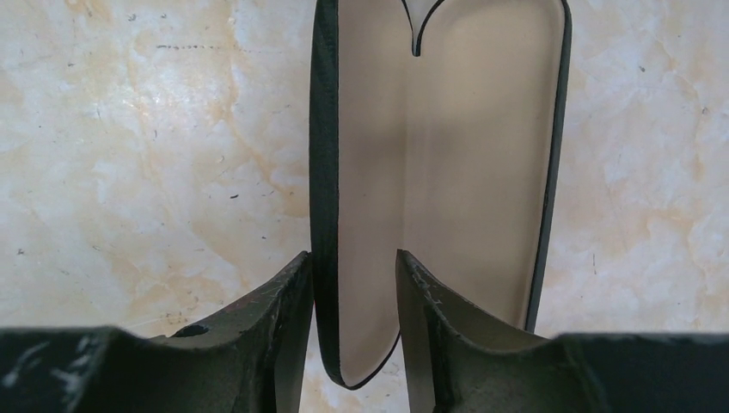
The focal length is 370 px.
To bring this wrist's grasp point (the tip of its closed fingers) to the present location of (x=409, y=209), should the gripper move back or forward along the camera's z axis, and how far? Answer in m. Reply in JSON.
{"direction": "forward", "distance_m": 0.028}

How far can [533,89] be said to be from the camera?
0.574 ft

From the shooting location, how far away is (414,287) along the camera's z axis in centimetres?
10.7

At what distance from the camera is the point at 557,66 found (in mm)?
176

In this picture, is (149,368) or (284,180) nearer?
(149,368)

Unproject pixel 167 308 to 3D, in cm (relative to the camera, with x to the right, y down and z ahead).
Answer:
(-9.2, 4.6, 17.2)

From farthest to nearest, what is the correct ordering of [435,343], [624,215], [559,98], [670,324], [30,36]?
[670,324], [624,215], [559,98], [30,36], [435,343]

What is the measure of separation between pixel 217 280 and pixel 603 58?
0.713 feet

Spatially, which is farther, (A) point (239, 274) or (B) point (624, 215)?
(B) point (624, 215)

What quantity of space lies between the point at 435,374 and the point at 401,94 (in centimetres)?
12.1

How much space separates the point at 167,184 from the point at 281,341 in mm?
108

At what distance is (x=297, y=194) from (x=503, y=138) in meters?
0.10

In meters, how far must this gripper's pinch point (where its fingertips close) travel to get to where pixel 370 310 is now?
0.03

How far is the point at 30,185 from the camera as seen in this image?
152mm

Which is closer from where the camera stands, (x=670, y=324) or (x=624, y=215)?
(x=624, y=215)

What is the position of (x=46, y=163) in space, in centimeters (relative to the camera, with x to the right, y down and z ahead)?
(-13.1, -1.9, 15.2)

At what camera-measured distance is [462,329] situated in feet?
0.25

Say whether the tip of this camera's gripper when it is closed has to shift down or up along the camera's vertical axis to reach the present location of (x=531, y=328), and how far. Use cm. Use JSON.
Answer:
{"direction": "down", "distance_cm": 4.6}

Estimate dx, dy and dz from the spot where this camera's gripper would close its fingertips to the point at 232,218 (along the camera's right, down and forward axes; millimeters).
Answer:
(-56, -16, 20)

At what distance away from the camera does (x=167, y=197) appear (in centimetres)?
16.2

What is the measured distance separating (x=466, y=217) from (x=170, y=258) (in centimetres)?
14.0

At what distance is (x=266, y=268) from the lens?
176 mm

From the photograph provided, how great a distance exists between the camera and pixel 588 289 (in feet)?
0.69

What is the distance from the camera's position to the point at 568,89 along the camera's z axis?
184mm

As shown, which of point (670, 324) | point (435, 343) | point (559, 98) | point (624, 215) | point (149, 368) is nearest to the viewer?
point (149, 368)

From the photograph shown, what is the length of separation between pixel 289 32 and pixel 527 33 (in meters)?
0.11

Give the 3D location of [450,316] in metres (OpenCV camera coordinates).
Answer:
(0.019, 0.024, 0.085)
